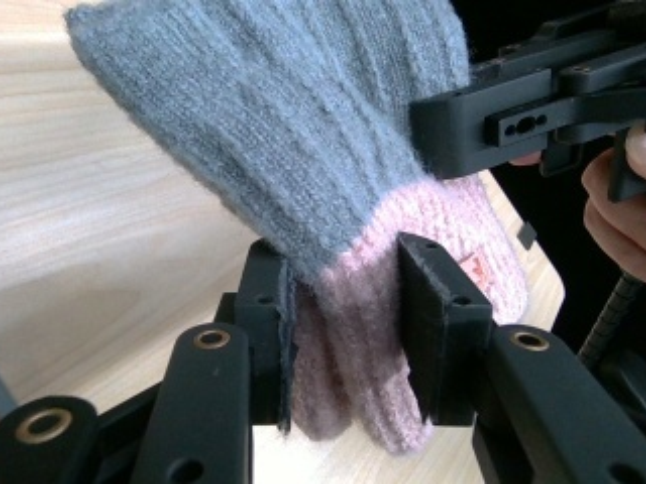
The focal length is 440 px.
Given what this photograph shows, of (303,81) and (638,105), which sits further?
(638,105)

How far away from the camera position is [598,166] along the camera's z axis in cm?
17.8

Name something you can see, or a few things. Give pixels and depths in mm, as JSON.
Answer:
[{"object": "pink cuff", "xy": [352, 341], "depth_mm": 91}]

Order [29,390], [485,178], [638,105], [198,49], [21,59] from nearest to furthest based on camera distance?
[198,49], [638,105], [29,390], [21,59], [485,178]

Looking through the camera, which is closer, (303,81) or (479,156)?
(303,81)

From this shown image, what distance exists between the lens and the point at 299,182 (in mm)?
86

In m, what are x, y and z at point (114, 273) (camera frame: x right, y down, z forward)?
(-0.103, 0.015, 0.212)

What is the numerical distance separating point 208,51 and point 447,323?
0.212ft

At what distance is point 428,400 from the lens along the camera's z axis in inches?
3.14

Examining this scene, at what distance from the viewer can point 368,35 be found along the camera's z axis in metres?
0.123

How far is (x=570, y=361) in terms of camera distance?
0.064 metres

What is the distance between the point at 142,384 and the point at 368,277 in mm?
154

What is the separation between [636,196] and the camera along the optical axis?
0.177 m

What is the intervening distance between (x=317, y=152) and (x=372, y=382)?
50 millimetres

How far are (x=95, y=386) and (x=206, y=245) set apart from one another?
0.095m

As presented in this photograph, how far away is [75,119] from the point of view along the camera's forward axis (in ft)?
0.763

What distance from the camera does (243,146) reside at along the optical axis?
0.082 m

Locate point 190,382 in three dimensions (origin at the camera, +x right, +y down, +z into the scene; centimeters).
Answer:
(-1.8, 1.9, 5.7)
